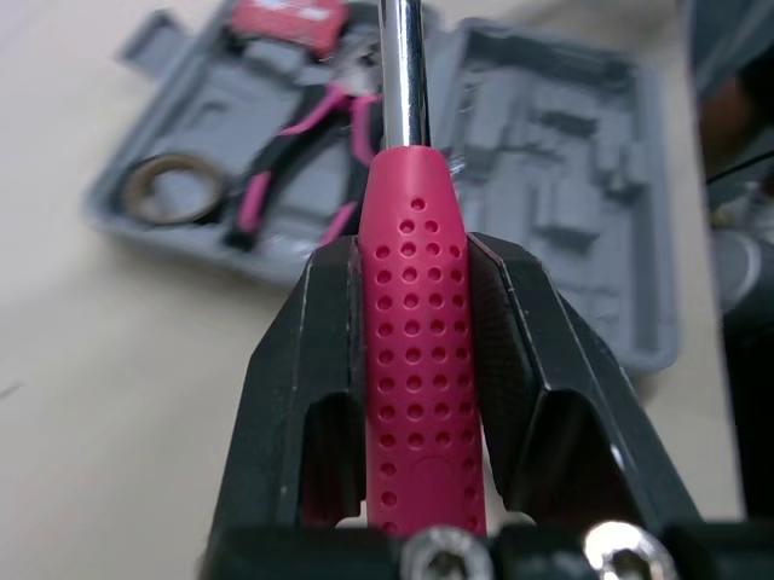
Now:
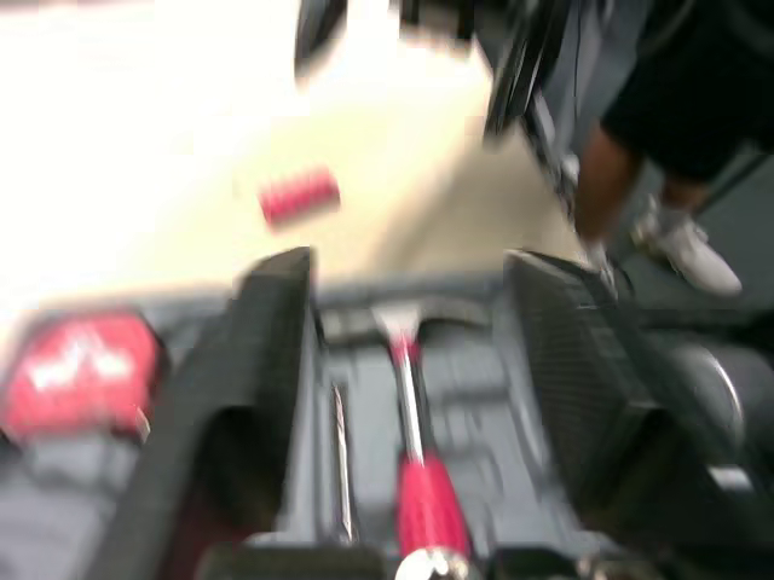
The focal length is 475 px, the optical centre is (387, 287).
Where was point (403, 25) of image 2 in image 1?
out of view
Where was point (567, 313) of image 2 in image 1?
on the gripper
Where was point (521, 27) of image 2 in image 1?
out of view
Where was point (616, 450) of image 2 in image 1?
on the gripper
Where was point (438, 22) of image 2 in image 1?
out of view
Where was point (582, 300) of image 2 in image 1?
on the gripper
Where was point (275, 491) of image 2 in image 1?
on the gripper
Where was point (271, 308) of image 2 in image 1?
on the gripper
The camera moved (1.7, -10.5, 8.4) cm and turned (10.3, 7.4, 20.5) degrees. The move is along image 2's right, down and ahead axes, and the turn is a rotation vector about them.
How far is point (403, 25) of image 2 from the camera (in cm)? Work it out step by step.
Match in image 1: out of view, so can't triangulate
Depth ≈ 22.5 cm
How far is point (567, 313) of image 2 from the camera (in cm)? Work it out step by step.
Match in image 1: it moves with the camera, so can't triangulate
Depth ≈ 7.1 cm
